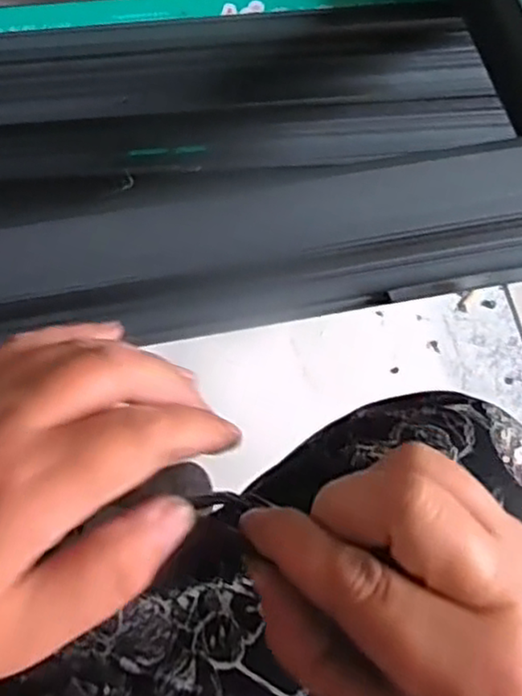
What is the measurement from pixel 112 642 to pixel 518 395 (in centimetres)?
67.7

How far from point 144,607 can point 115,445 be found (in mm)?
335

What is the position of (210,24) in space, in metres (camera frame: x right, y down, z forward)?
(-0.035, -0.231, 0.424)

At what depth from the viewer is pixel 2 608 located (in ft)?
0.625

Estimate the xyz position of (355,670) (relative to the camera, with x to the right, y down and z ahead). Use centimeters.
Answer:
(2.4, 9.4, 23.8)

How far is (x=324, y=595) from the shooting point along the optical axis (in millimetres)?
225

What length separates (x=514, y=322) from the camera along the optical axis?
40.07 inches

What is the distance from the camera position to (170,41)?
1.408 ft

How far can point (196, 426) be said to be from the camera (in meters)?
0.227

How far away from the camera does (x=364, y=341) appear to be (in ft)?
3.178

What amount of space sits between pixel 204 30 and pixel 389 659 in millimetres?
380

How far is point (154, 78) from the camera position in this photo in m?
0.450

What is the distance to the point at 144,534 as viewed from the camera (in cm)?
21.4

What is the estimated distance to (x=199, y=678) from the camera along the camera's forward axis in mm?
470

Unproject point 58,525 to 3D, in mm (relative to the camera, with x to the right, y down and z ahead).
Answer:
(-61, 49, 196)
